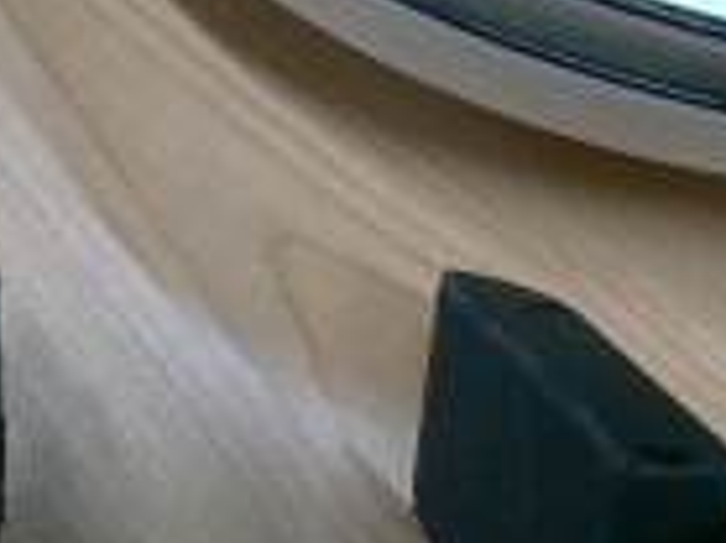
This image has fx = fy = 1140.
the point at [592, 112] vs the point at [274, 18] nearer: the point at [592, 112]
the point at [201, 33] vs the point at [242, 284] nearer: the point at [242, 284]
the point at [122, 535] vs the point at [535, 174] nearer: the point at [122, 535]
